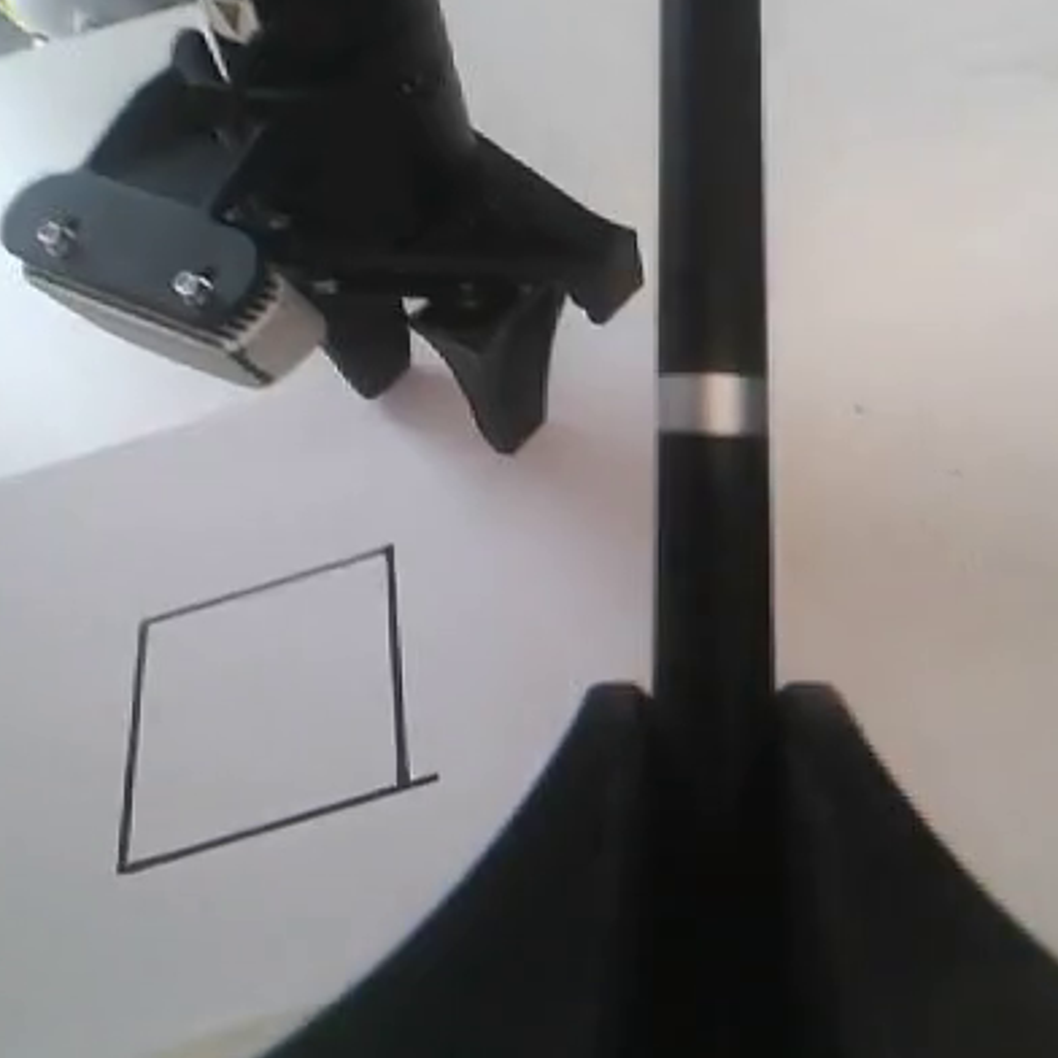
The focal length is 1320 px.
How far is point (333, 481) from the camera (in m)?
0.44
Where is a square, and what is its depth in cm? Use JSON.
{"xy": [268, 727], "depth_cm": 38.5}
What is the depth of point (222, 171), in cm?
32.0
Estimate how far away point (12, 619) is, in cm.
43.9
